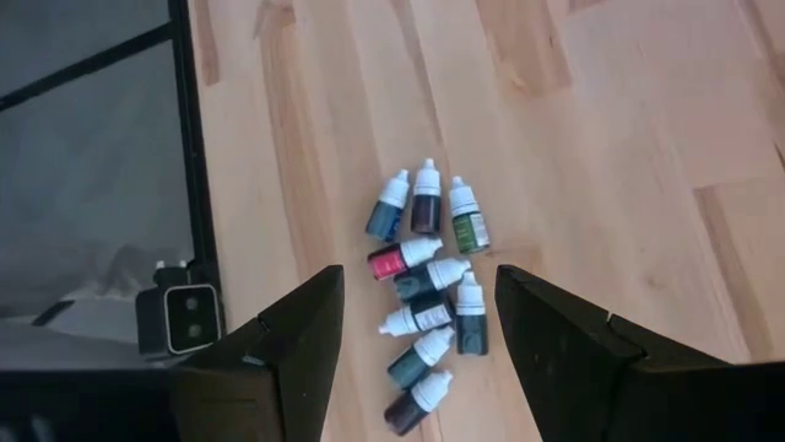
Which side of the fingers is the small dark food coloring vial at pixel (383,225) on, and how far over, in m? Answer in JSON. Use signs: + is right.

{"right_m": -0.015}

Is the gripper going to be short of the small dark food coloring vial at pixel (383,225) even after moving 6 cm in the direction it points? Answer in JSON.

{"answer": true}

